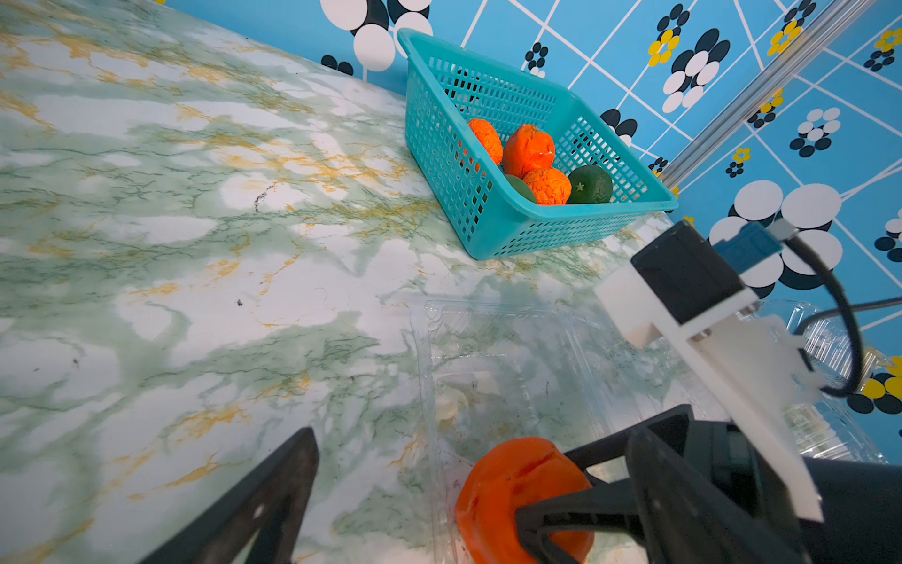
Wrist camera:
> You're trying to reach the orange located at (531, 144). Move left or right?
right
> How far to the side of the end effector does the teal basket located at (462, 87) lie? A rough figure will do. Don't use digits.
six millimetres left
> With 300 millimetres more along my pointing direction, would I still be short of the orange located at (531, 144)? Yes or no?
yes
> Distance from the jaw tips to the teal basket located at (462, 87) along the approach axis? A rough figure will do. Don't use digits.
four hundred thirty millimetres
